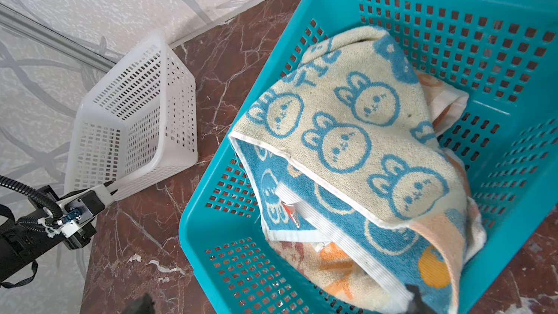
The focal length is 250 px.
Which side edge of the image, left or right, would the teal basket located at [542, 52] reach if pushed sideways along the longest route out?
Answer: Left.
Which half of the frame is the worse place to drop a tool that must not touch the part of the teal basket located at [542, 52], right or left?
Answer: Right.
